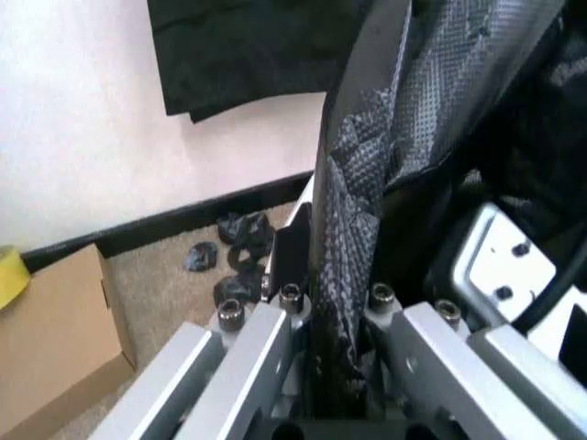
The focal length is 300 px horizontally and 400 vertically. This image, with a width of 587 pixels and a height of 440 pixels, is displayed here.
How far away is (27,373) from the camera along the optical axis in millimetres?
401

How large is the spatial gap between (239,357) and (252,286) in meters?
0.488

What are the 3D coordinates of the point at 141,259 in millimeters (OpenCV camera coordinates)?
(-295, 56, 579)

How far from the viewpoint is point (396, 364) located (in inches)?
3.37

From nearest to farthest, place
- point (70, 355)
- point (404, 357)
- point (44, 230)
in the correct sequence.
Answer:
1. point (404, 357)
2. point (70, 355)
3. point (44, 230)

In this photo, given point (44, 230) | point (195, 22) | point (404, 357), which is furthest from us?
point (44, 230)

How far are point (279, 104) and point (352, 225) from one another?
482mm

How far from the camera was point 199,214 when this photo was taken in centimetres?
60.4

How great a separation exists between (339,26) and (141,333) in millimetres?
490

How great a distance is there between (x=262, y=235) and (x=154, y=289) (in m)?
0.218

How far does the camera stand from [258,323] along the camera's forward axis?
81 millimetres

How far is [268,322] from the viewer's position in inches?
3.21

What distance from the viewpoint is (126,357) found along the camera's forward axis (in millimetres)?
440

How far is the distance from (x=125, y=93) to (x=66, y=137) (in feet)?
0.338

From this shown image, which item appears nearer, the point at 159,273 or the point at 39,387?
the point at 39,387

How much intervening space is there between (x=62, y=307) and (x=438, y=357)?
0.557 metres

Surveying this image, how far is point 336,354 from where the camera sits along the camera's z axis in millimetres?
88

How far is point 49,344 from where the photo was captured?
426 millimetres

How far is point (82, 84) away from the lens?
0.409 metres

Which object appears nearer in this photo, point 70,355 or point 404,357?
point 404,357

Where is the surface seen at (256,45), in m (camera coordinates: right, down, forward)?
(-0.050, -0.184, 0.412)

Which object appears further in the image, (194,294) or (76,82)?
(194,294)

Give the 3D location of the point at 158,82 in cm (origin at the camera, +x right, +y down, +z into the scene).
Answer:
(-20.1, -15.7, 44.2)
